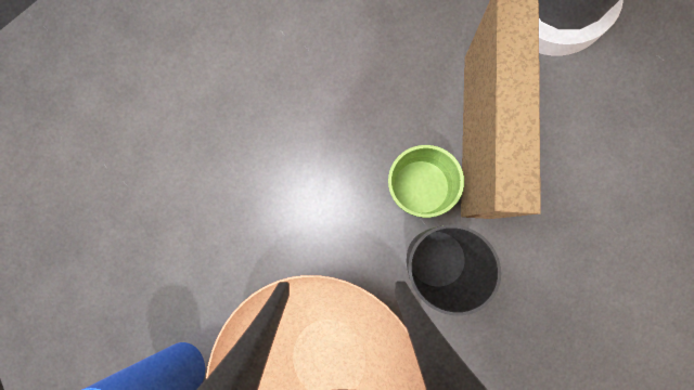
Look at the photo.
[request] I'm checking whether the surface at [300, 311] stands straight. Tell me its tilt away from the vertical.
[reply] 48 deg
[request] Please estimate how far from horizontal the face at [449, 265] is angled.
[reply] 0 deg
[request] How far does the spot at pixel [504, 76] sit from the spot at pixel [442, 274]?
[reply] 0.17 metres
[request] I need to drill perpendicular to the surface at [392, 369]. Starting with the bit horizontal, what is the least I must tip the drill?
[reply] 46 deg
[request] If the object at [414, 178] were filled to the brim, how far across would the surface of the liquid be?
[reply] 0.06 metres
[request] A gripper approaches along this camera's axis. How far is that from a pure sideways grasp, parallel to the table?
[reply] 79 deg
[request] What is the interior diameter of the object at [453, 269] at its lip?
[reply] 0.06 metres
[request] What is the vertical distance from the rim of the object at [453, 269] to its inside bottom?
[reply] 0.07 metres
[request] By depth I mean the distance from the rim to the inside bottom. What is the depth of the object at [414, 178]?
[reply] 0.04 metres
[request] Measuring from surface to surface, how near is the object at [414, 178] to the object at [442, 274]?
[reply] 0.01 metres
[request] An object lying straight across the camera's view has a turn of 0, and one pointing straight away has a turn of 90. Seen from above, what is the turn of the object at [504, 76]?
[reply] 86 deg
